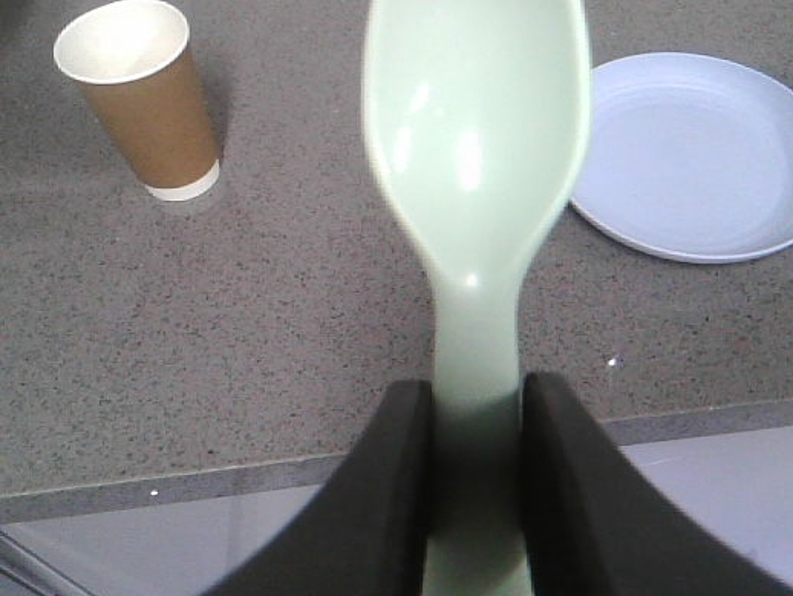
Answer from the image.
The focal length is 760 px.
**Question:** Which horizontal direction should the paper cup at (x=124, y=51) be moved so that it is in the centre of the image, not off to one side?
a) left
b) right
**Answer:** b

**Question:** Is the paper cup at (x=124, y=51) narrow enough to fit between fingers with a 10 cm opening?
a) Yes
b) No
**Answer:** a

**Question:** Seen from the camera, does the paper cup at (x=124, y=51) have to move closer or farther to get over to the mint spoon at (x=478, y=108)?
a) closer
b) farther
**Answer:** a

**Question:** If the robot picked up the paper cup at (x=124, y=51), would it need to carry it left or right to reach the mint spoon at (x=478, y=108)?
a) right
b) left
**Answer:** a

